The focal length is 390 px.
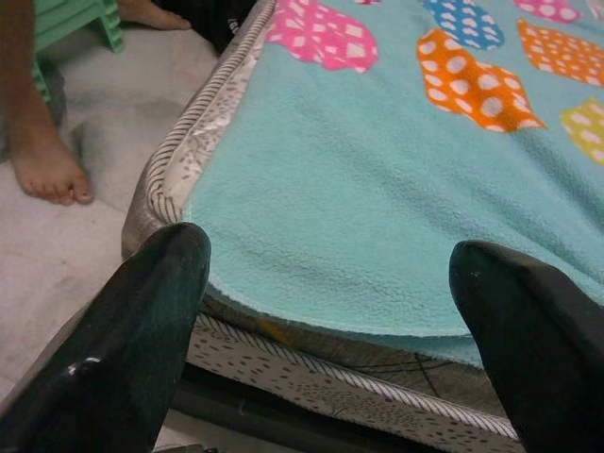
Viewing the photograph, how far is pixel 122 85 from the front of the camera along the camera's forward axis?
33.22 inches

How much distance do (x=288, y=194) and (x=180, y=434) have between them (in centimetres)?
43.6

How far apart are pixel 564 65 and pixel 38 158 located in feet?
2.667

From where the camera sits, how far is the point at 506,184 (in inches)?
11.66

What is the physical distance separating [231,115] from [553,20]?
55.6 centimetres

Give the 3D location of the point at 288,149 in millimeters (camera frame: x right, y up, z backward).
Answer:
(-13, 52, -260)

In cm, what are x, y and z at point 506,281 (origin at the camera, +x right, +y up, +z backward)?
(4.0, -1.1, -7.6)

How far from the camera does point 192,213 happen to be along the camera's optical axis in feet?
0.695

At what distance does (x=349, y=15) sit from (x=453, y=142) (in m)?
0.197

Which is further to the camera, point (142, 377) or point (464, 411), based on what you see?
point (464, 411)

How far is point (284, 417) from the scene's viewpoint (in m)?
0.366

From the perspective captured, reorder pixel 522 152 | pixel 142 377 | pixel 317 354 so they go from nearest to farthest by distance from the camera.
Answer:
pixel 142 377 → pixel 317 354 → pixel 522 152

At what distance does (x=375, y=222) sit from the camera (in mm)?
241

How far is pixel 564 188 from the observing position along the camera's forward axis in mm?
313

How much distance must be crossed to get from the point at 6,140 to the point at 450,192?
0.816m

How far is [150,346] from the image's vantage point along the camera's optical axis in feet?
0.218

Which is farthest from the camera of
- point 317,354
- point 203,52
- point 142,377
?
point 203,52

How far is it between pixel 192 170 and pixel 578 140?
0.365 metres

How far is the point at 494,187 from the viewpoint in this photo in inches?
11.41

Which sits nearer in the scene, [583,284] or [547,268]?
[547,268]

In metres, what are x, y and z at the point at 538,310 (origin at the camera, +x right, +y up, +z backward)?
(0.040, -0.015, -0.066)

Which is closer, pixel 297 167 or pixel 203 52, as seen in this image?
pixel 297 167

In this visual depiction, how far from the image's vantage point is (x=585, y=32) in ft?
1.840
